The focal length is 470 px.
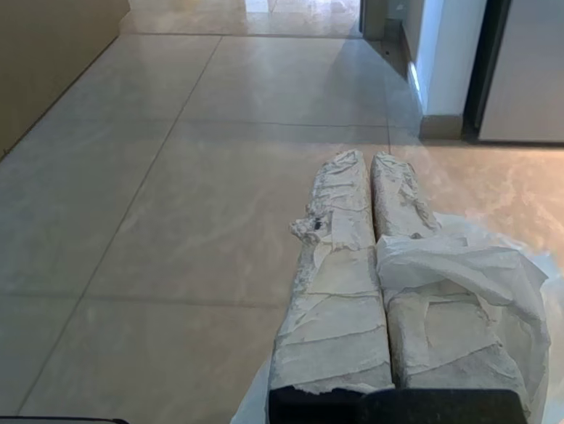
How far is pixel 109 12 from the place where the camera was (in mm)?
1824

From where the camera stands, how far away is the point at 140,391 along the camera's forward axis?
81.4 cm

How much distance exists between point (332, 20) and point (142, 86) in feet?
2.802

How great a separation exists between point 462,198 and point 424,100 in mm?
331

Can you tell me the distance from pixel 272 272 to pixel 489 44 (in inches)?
29.51

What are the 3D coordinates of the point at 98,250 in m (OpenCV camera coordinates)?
(-0.396, 0.083, 1.057)

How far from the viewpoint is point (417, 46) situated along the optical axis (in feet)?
4.636

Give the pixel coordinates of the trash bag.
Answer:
[477, 280]

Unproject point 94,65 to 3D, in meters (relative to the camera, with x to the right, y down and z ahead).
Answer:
(-0.671, -0.527, 1.722)

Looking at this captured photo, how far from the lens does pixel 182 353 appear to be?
0.860 metres

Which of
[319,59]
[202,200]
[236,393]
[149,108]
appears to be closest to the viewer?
[236,393]

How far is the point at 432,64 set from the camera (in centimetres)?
117.3

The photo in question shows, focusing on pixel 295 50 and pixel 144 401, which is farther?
pixel 295 50

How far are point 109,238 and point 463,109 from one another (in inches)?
37.26

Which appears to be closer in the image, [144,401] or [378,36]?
[144,401]

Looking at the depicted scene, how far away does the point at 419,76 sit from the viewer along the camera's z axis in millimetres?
1363

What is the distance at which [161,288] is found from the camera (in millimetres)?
967

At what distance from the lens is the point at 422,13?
4.395 feet
